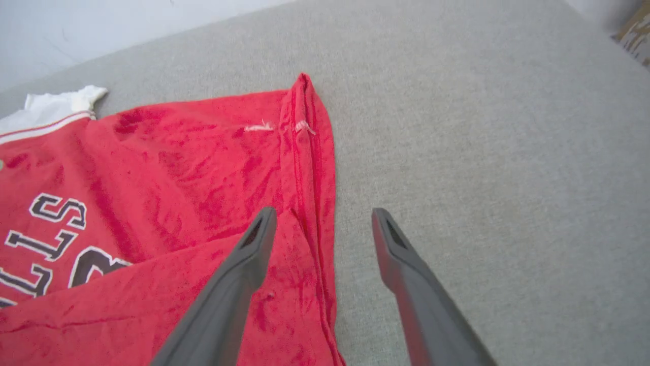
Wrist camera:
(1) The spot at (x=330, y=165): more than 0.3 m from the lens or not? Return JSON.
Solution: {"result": false}
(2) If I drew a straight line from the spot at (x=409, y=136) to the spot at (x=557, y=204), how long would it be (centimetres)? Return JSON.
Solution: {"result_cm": 11.6}
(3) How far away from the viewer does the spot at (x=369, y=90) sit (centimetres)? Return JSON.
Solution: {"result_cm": 23.5}
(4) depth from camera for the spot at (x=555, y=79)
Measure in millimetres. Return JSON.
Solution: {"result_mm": 224}
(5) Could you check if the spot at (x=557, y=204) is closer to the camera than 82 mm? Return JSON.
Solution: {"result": false}
